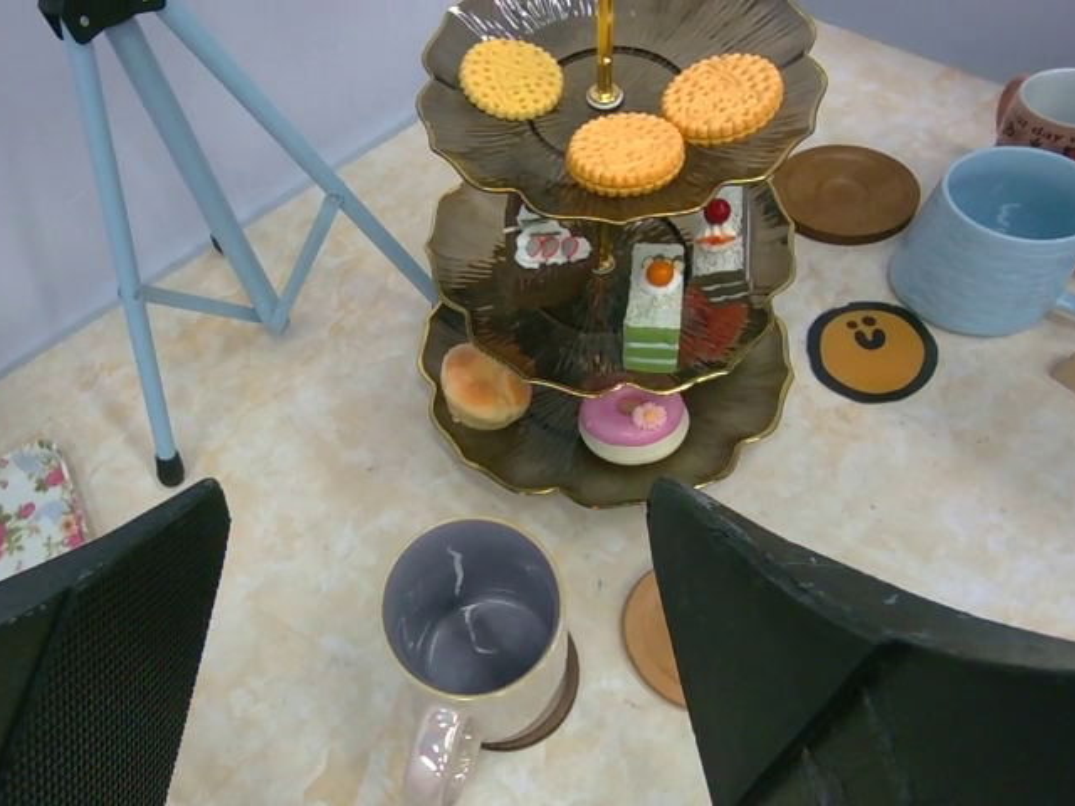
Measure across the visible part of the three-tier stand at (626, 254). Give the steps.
Real size: about 20.2 cm
Endpoints: (429, 254), (793, 254)
Apparent size = 793 - 429 = 364 px
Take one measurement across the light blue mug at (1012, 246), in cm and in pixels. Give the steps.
Real size: about 12.3 cm
Endpoints: (1012, 146), (1012, 331)
Apparent size = 331 - 146 = 185 px
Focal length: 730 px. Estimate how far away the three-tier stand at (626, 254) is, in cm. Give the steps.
Depth = focal length * real size / apparent size = 730 * 20.2 / 364 = 40.5 cm
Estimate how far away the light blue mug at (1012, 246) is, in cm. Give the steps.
Depth = focal length * real size / apparent size = 730 * 12.3 / 185 = 48.5 cm
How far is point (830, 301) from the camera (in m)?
0.537
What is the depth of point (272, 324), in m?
0.577
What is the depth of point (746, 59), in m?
0.309
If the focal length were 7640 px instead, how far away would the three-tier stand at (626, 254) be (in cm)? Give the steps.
Depth = focal length * real size / apparent size = 7640 * 20.2 / 364 = 424.0 cm
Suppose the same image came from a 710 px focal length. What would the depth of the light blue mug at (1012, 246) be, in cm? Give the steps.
Depth = focal length * real size / apparent size = 710 * 12.3 / 185 = 47.2 cm
